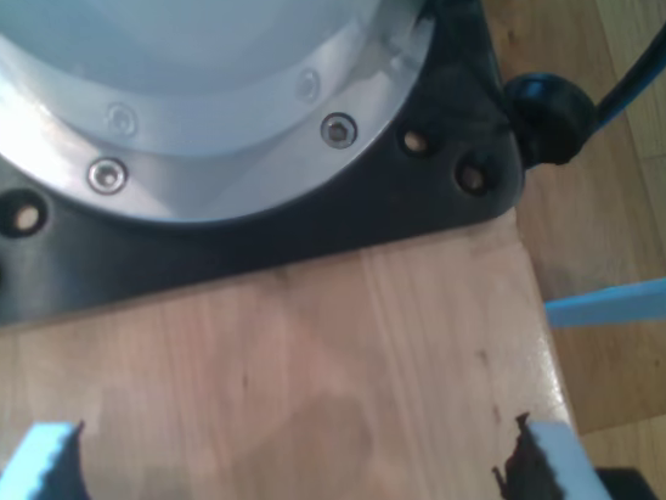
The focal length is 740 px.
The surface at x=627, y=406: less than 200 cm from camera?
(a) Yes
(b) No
(a)
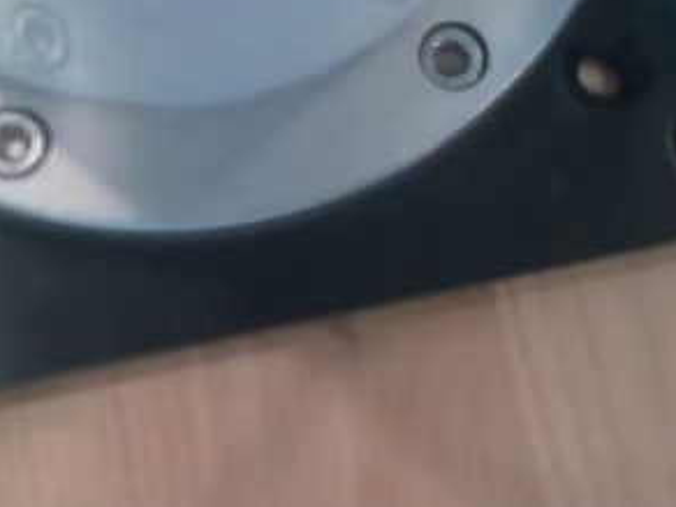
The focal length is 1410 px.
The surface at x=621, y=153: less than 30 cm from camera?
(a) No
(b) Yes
(b)
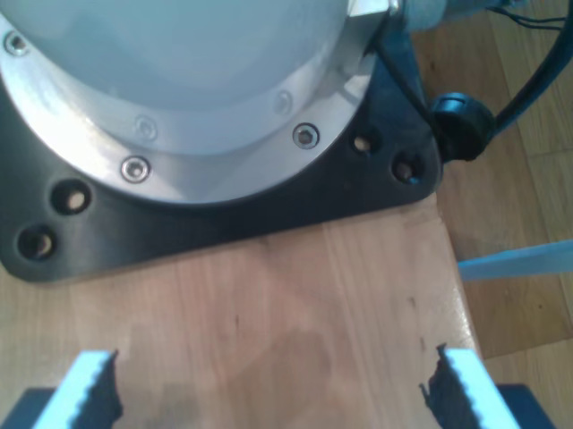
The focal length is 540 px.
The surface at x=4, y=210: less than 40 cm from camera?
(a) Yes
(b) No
(a)
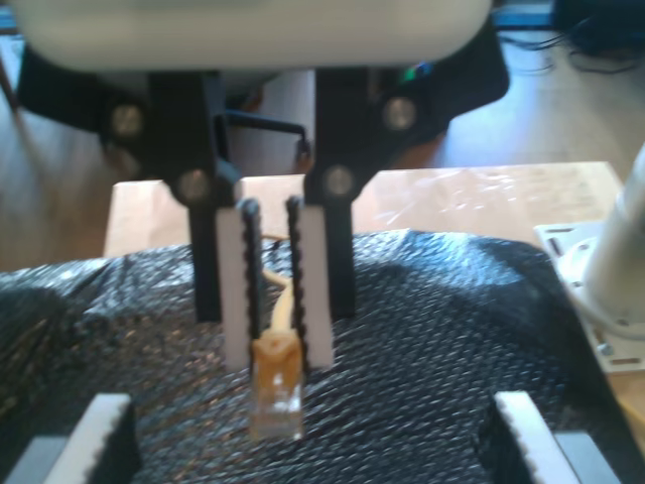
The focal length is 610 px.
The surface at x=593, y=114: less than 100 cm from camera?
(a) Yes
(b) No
(b)
